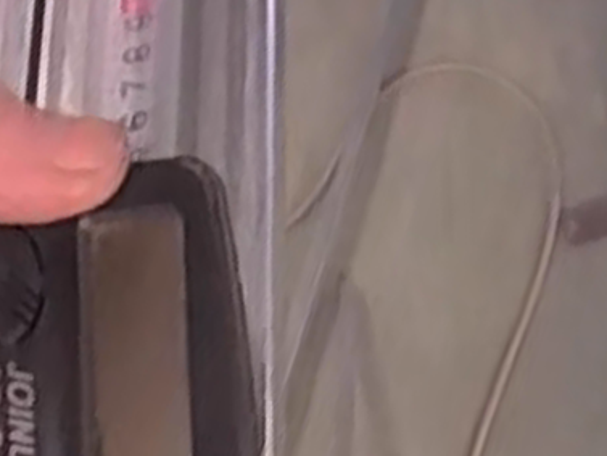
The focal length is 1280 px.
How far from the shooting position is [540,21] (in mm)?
1416

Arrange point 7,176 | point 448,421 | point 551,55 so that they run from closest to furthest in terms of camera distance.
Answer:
point 7,176 → point 448,421 → point 551,55

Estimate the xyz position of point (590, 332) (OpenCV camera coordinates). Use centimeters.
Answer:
(27.9, 10.1, 123.0)

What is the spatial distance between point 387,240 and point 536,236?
152 millimetres

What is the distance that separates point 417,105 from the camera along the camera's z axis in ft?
4.451

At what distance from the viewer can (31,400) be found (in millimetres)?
240

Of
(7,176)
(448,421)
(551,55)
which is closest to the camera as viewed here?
(7,176)

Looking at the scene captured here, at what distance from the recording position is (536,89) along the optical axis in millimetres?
1342

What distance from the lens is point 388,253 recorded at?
1299mm

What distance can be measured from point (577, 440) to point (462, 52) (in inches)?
17.05

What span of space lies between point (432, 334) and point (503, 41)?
13.18 inches

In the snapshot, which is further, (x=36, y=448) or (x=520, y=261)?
(x=520, y=261)

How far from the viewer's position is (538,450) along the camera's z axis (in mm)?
1191

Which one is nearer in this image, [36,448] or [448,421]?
[36,448]

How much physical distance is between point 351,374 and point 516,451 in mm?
178

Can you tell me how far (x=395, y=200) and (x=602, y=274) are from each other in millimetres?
226

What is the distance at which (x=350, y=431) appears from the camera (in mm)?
1231

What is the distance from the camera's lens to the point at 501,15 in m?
1.414

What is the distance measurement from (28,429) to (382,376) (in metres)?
1.022

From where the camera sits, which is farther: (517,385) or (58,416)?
(517,385)

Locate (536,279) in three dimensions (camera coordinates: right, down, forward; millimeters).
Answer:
(232, 51, 1265)

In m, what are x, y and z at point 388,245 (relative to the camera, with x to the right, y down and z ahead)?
(0.087, 0.018, 1.304)

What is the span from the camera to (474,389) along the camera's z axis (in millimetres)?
1228
